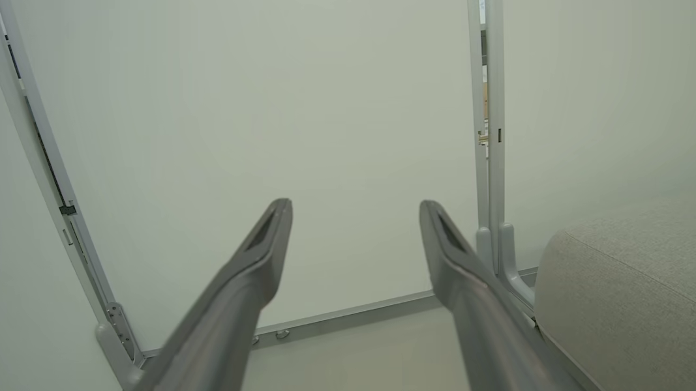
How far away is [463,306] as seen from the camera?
7.7 centimetres

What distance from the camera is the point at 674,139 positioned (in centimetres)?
88.3

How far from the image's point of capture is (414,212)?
0.827 metres

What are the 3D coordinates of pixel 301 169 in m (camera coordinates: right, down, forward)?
(-0.107, -0.061, 0.751)

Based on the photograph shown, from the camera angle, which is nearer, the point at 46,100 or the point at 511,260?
the point at 46,100

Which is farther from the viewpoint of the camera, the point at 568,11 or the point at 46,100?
the point at 568,11

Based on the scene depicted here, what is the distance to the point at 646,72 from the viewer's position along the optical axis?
32.12 inches

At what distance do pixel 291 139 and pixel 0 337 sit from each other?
596 mm

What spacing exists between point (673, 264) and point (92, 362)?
1.017 metres

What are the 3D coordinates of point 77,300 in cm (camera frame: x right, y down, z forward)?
(-53.5, 20.8, 61.4)

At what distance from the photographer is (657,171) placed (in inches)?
35.54

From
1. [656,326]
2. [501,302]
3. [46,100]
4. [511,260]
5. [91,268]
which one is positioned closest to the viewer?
[501,302]

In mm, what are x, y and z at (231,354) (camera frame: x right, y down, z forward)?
(-24, 33, 65)

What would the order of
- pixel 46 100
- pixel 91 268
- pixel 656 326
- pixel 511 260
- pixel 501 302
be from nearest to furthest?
pixel 501 302 < pixel 656 326 < pixel 46 100 < pixel 91 268 < pixel 511 260

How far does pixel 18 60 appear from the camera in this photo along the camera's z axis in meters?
0.575

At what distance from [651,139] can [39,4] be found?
4.925ft

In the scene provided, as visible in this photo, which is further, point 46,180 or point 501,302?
point 46,180

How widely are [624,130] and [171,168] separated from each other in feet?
3.818

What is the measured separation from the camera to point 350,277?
2.785ft

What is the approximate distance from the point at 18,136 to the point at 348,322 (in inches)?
33.20

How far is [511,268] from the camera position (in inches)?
34.84

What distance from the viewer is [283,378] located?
772mm

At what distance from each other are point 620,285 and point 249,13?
0.813 metres
